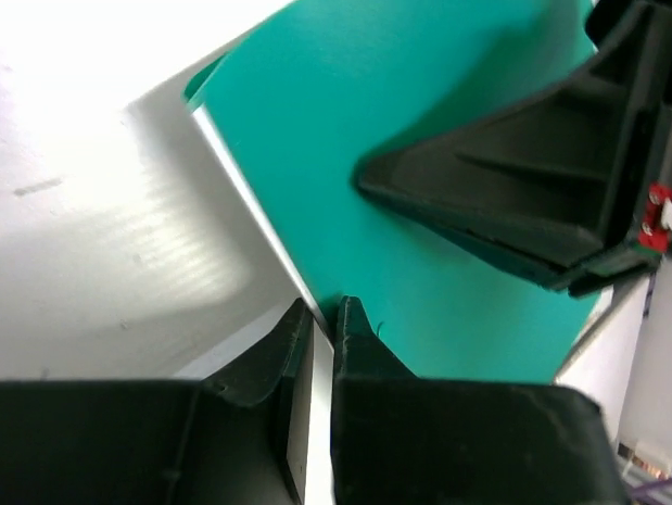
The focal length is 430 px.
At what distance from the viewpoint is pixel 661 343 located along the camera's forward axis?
1.638 ft

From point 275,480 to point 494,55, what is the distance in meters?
0.195

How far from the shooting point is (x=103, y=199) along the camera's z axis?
0.363 ft

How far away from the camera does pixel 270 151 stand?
13.5 cm

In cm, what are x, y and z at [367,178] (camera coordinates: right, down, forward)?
(1.2, -2.7, 15.6)

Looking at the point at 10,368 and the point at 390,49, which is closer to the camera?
the point at 10,368

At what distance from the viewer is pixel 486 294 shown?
230 millimetres

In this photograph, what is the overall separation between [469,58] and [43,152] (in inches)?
6.41

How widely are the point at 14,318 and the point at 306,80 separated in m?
0.106

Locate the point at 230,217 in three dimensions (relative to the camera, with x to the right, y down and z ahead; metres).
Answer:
(-0.033, -0.011, 0.135)

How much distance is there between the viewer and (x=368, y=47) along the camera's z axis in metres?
0.150

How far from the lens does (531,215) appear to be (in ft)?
0.464

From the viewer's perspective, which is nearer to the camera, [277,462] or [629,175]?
[277,462]

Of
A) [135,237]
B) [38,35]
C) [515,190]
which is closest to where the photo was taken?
[38,35]

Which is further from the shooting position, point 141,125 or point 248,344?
point 248,344

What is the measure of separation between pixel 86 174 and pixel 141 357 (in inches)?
2.22

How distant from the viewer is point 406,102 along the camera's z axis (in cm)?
16.5

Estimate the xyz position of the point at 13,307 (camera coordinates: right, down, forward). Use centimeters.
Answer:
(-8.0, 1.4, 10.4)

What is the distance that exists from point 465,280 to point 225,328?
0.411ft

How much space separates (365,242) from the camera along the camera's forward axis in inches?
6.57

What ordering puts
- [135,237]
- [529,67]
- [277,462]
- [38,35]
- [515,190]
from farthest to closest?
1. [529,67]
2. [515,190]
3. [135,237]
4. [38,35]
5. [277,462]

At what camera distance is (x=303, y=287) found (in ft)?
0.510

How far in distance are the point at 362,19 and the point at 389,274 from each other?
9.6 centimetres
